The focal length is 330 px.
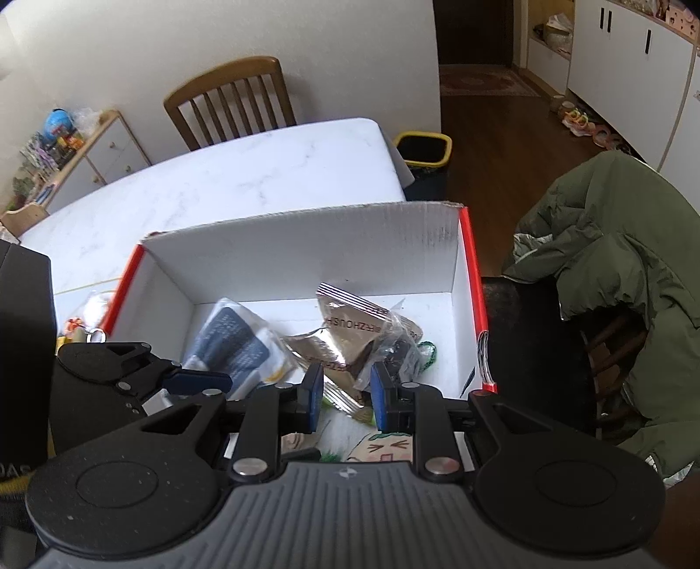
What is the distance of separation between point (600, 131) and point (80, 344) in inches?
94.51

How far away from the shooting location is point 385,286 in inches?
11.46

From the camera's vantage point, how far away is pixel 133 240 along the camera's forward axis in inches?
17.46

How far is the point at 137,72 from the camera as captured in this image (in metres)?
0.855

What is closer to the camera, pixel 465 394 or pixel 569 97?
pixel 465 394

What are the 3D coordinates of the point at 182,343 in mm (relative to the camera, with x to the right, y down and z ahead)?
(-173, 54, 311)

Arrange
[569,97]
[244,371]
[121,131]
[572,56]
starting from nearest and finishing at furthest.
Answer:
[244,371], [121,131], [572,56], [569,97]

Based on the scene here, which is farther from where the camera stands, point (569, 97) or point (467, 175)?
point (569, 97)

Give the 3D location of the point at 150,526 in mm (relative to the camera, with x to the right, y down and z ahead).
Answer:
(-31, 37, 35)

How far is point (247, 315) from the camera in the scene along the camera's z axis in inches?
10.36

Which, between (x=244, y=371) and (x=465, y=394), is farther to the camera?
(x=244, y=371)

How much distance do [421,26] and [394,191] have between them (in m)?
0.952

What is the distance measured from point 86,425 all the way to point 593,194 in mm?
618

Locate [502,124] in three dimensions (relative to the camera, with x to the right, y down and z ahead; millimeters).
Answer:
(969, -1045, 1674)

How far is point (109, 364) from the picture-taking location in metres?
0.146

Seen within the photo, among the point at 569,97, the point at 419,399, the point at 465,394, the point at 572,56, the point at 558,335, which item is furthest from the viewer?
the point at 569,97

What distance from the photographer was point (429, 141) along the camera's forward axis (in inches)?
47.19

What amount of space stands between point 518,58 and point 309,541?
125.09 inches

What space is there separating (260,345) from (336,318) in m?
0.068

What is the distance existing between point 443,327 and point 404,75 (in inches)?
44.45

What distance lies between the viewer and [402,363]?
230 millimetres

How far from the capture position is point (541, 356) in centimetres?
53.3

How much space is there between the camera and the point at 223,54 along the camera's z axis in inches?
34.84
